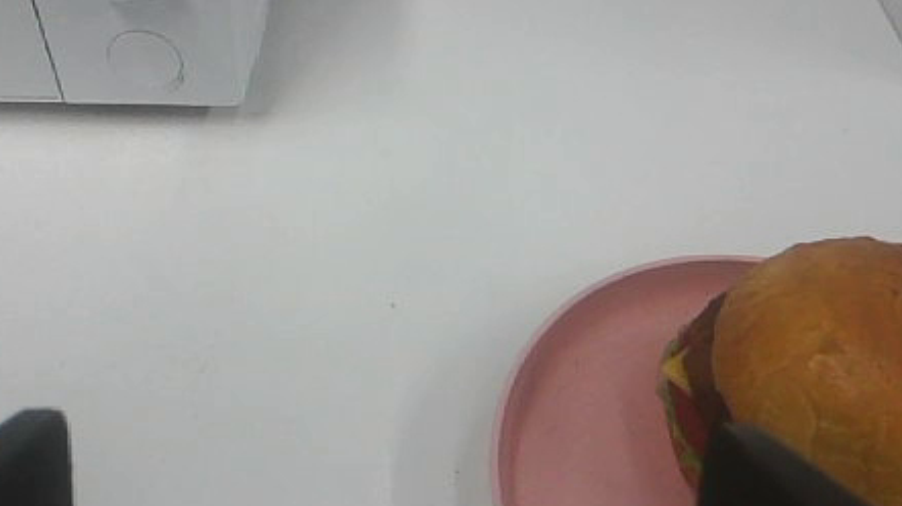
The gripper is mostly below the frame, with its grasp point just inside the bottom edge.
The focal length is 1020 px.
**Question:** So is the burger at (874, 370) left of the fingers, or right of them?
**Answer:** right

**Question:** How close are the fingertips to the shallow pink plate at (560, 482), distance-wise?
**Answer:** 26.2 cm

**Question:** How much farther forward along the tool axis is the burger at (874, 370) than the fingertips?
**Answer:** 16.4 cm

